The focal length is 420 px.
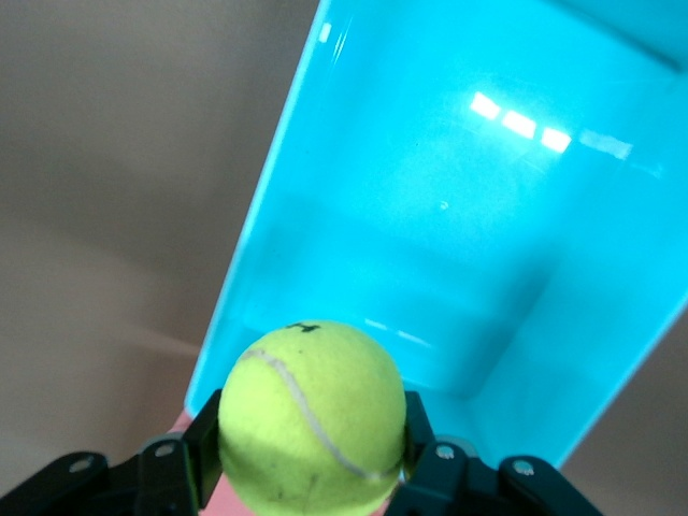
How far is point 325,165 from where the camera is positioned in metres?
0.300

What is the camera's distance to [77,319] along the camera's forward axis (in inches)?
12.80

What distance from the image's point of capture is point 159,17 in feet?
0.834

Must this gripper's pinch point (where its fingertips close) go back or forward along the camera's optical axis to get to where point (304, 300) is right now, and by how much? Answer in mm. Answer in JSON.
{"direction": "forward", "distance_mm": 175}

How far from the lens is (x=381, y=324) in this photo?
351mm

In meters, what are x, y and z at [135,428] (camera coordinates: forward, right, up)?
(0.368, -0.188, -0.151)

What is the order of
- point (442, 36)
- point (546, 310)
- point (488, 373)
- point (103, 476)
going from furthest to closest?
1. point (488, 373)
2. point (546, 310)
3. point (442, 36)
4. point (103, 476)

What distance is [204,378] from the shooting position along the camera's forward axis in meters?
0.237

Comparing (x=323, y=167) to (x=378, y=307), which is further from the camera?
(x=378, y=307)

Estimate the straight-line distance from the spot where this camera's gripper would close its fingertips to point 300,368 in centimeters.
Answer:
4.8

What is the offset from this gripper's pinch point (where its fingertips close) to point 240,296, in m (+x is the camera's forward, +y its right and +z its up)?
(0.111, -0.059, 0.036)

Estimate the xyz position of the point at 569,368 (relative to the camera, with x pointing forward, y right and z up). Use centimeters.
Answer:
(28.4, 15.3, -7.5)

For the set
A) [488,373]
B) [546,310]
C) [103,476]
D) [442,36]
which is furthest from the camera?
[488,373]

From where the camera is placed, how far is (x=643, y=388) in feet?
1.245

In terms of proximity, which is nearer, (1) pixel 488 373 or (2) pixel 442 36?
(2) pixel 442 36

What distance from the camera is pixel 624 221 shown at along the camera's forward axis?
0.282m

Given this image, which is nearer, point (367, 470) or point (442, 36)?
point (367, 470)

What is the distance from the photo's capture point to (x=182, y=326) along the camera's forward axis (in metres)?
0.333

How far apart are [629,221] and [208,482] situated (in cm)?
29.4

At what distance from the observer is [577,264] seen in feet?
1.014

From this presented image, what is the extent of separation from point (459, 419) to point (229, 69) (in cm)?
32.0

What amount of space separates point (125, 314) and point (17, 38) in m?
0.195

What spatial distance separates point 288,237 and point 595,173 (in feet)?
0.776

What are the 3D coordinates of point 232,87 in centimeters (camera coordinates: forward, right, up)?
(27.1, -7.5, 11.3)

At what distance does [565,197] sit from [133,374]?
0.377 meters

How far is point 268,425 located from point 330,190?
213mm

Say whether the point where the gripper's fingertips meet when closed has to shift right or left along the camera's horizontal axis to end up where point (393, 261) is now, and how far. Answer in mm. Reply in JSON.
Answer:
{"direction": "right", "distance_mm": 48}
